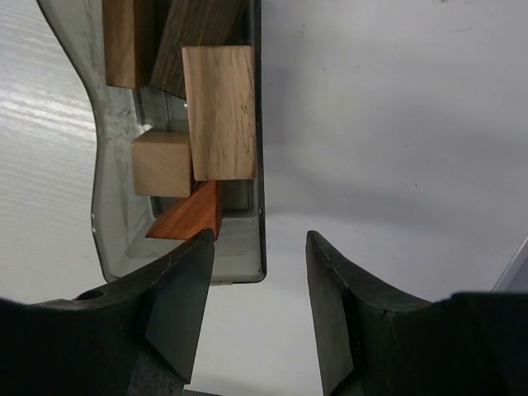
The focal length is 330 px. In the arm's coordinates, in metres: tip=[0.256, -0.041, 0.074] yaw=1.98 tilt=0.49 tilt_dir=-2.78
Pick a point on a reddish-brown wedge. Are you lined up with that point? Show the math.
Reddish-brown wedge: pixel (191, 219)
Going straight down, the gripper lands at: (260, 189)
Error right in the image: about -0.038 m
Error up in the image: about -0.007 m
Image right, in the arm's axes = (cos(yaw), sin(yaw)) = (cos(1.98), sin(1.98)) = (-0.398, 0.917)
Image up, in the arm's axes = (-sin(yaw), cos(yaw)) = (-0.917, -0.398)
Move = error right * image right + error up * image up = -0.038 * (-0.398, 0.917) + (-0.007) * (-0.917, -0.398) = (0.022, -0.032) m
Goal = tip + move = (0.256, -0.041) + (0.022, -0.032) = (0.278, -0.073) m
Distance to move = sqrt(0.022^2 + (-0.032)^2) = 0.039 m
Lined up (within 0.02 m)? 0.039 >= 0.02, so no
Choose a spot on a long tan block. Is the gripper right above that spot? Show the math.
Long tan block: pixel (219, 111)
Going straight down, the gripper lands at: (260, 189)
Error right in the image: about -0.017 m
Error up in the image: about 0.054 m
Image right, in the arm's axes = (cos(yaw), sin(yaw)) = (cos(1.98), sin(1.98)) = (-0.398, 0.917)
Image up, in the arm's axes = (-sin(yaw), cos(yaw)) = (-0.917, -0.398)
Move = error right * image right + error up * image up = -0.017 * (-0.398, 0.917) + 0.054 * (-0.917, -0.398) = (-0.043, -0.037) m
Goal = tip + move = (0.256, -0.041) + (-0.043, -0.037) = (0.213, -0.078) m
Distance to move = sqrt((-0.043)^2 + (-0.037)^2) = 0.057 m
Lined up (within 0.02 m)? 0.057 >= 0.02, so no
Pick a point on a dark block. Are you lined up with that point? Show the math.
Dark block: pixel (202, 25)
Going straight down, the gripper lands at: (260, 189)
Error right in the image: about -0.023 m
Error up in the image: about 0.090 m
Image right, in the arm's axes = (cos(yaw), sin(yaw)) = (cos(1.98), sin(1.98)) = (-0.398, 0.917)
Image up, in the arm's axes = (-sin(yaw), cos(yaw)) = (-0.917, -0.398)
Move = error right * image right + error up * image up = -0.023 * (-0.398, 0.917) + 0.090 * (-0.917, -0.398) = (-0.073, -0.057) m
Goal = tip + move = (0.256, -0.041) + (-0.073, -0.057) = (0.183, -0.098) m
Distance to move = sqrt((-0.073)^2 + (-0.057)^2) = 0.093 m
Lined up (within 0.02 m)? 0.093 >= 0.02, so no
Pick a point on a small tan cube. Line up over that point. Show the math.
Small tan cube: pixel (162, 162)
Going straight down, the gripper lands at: (260, 189)
Error right in the image: about -0.049 m
Error up in the image: about 0.027 m
Image right, in the arm's axes = (cos(yaw), sin(yaw)) = (cos(1.98), sin(1.98)) = (-0.398, 0.917)
Image up, in the arm's axes = (-sin(yaw), cos(yaw)) = (-0.917, -0.398)
Move = error right * image right + error up * image up = -0.049 * (-0.398, 0.917) + 0.027 * (-0.917, -0.398) = (-0.005, -0.056) m
Goal = tip + move = (0.256, -0.041) + (-0.005, -0.056) = (0.251, -0.097) m
Distance to move = sqrt((-0.005)^2 + (-0.056)^2) = 0.056 m
Already lined up (within 0.02 m)? 0.056 >= 0.02, so no
